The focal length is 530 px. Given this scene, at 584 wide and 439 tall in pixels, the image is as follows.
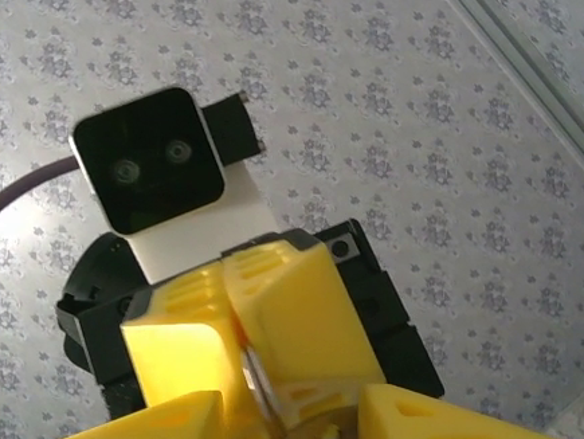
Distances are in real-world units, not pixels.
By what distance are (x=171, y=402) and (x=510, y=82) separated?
0.758 metres

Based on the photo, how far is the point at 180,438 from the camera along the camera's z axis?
0.073 meters

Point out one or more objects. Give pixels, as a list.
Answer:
- keyring (254, 384)

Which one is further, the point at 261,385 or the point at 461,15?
the point at 461,15

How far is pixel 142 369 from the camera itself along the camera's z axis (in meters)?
0.115

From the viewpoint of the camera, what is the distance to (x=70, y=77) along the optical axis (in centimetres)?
68.5

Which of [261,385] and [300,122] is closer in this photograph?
[261,385]

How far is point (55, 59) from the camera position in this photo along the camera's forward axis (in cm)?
68.1

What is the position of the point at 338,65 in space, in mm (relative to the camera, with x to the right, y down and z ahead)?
(64, -211, 714)

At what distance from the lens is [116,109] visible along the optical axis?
173 mm

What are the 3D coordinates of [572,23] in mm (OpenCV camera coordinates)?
(327, -229, 607)

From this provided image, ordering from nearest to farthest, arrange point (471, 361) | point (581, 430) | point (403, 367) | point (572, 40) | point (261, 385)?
point (261, 385) → point (403, 367) → point (572, 40) → point (581, 430) → point (471, 361)

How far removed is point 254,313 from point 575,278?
79.4 centimetres

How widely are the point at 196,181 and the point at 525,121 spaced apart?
2.218 feet

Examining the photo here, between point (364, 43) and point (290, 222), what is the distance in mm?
264

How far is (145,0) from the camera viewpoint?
0.684 m

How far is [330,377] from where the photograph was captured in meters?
0.104

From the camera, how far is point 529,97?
0.732 m
